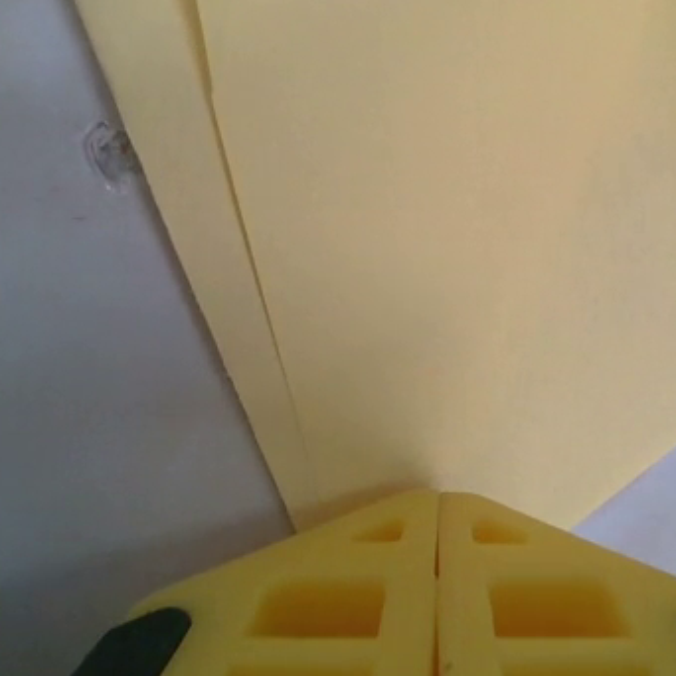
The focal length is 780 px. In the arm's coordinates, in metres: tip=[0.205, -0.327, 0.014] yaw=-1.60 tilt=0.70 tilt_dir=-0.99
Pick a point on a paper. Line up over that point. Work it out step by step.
Paper: pixel (487, 165)
Where the gripper would land: (424, 522)
Error right in the picture ≈ 0.009 m
Error up in the picture ≈ 0.044 m
Picture right, in the arm's axes = (cos(yaw), sin(yaw)) = (cos(-1.60), sin(-1.60)) = (-0.029, -1.000)
Picture up, in the arm's axes = (-sin(yaw), cos(yaw)) = (1.000, -0.029)
Move = error right * picture right + error up * picture up = 0.009 * (-0.029, -1.000) + 0.044 * (1.000, -0.029) = (0.044, -0.010) m
Target = tip + move = (0.205, -0.327) + (0.044, -0.010) = (0.249, -0.337) m
Distance to move = sqrt(0.044^2 + (-0.010)^2) = 0.045 m
Already lined up (within 0.02 m)? 0.045 >= 0.02, so no
